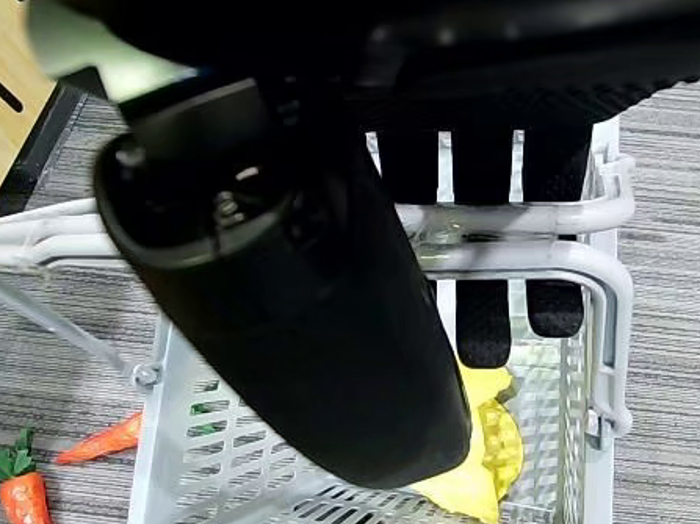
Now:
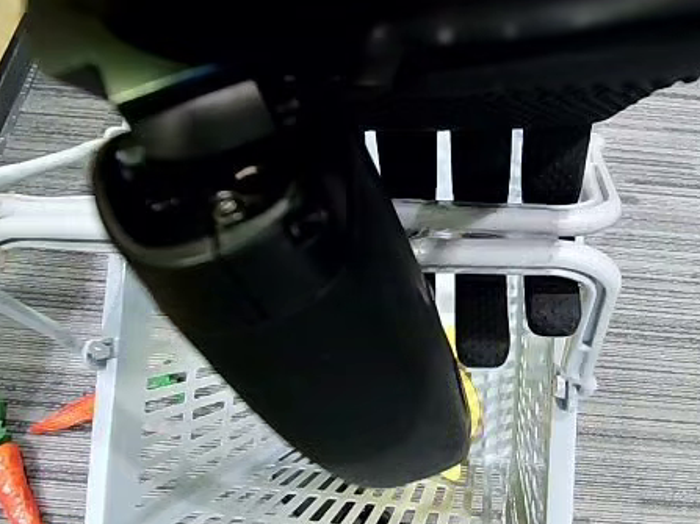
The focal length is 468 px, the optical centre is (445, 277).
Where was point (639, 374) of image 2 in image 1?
[671, 418]
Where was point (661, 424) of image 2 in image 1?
[696, 471]
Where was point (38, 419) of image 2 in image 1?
[63, 449]
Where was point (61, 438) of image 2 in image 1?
[85, 469]
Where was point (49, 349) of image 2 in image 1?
[79, 378]
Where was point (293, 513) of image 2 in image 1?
out of view
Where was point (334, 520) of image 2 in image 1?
out of view
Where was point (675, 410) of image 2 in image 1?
out of view
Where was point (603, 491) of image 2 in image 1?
out of view
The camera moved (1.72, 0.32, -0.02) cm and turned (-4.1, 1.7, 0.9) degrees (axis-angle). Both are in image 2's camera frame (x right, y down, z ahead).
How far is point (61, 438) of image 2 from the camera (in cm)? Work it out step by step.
In image 1: (85, 469)
Lens distortion: small
Without the rotation = (85, 469) rotated by (4.1, -1.7, -0.9) degrees = (75, 441)
Parallax in x = 75 - 61 = 14 px
Pixels from centre = 75 - 445 = -370 px
Depth = (focal length * move right - pixels from centre * move ahead) / parallax = (468 * 1.72 - (-370) * (-0.02)) / 14 = (804.96 - 7.4) / 14 = 797.56 / 14 = 57.0 cm
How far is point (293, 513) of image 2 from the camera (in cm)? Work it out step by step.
In image 1: out of view, so can't triangulate
Depth ≈ 32.6 cm
